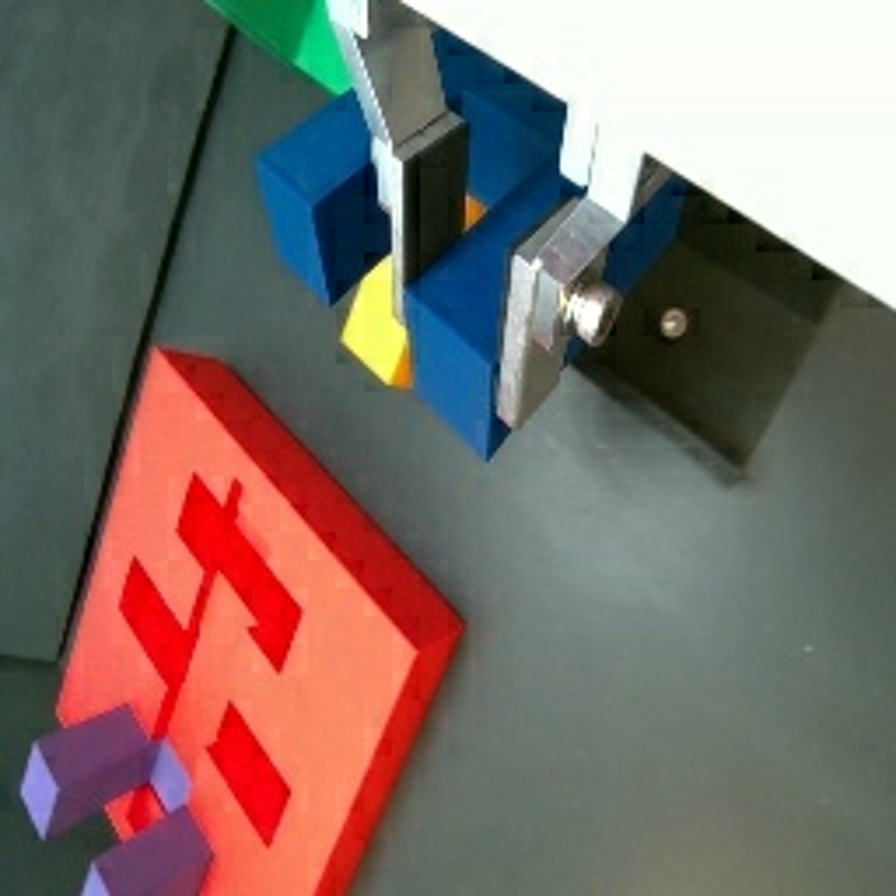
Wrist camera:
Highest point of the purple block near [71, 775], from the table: 11 cm
